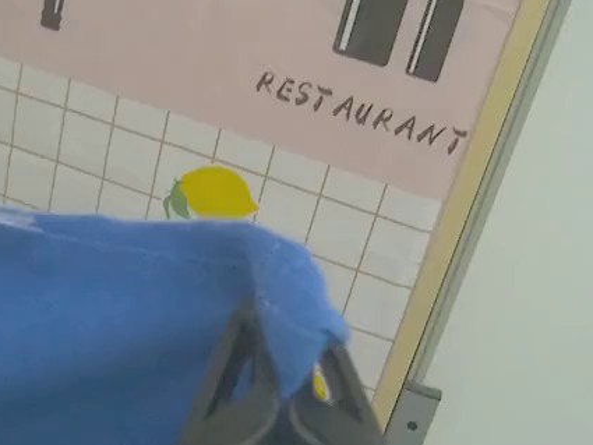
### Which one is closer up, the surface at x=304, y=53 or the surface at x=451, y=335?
surface at x=304, y=53

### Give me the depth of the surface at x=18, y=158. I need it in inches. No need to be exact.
26

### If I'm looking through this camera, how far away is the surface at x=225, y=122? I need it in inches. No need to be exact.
24

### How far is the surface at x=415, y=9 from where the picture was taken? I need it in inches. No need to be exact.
21

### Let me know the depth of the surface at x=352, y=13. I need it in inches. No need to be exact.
22

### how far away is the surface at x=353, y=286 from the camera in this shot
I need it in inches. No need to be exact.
24

